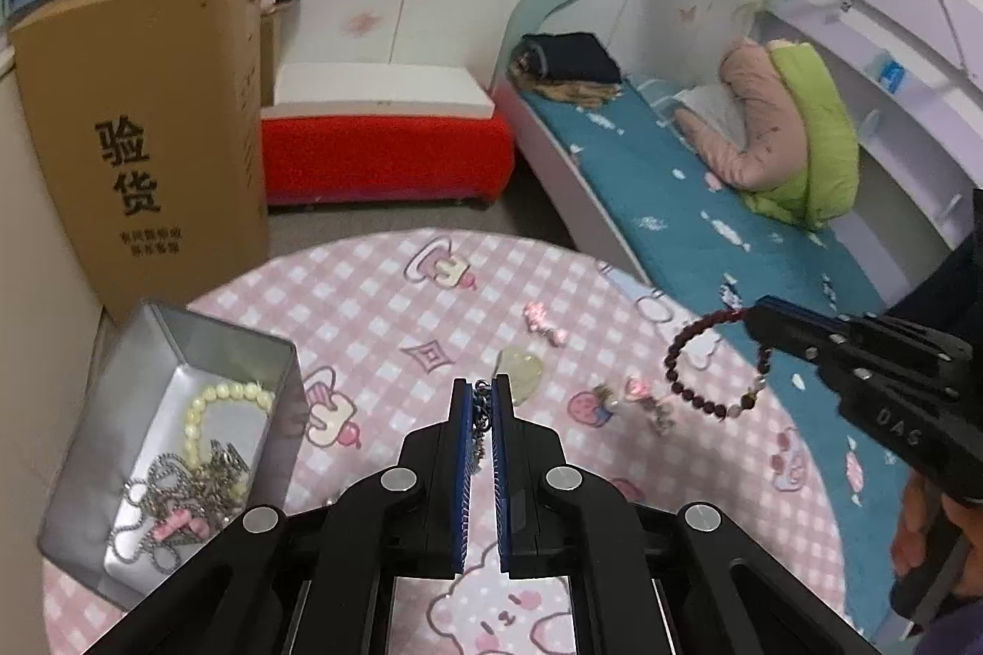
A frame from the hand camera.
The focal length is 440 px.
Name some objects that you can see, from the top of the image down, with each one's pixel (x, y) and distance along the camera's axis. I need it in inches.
- cardboard box: [273, 14]; 33.9 in
- folded dark clothing: [577, 56]; 49.0 in
- white flat box: [302, 90]; 42.7 in
- red storage bench: [333, 132]; 42.7 in
- pink pillow: [775, 151]; 43.3 in
- green pillow: [832, 177]; 41.9 in
- pink hair clip: [534, 313]; 12.5 in
- pale green pendant: [524, 369]; 11.1 in
- pink hair clip: [636, 389]; 11.7 in
- pink hair clip: [179, 519]; 6.4 in

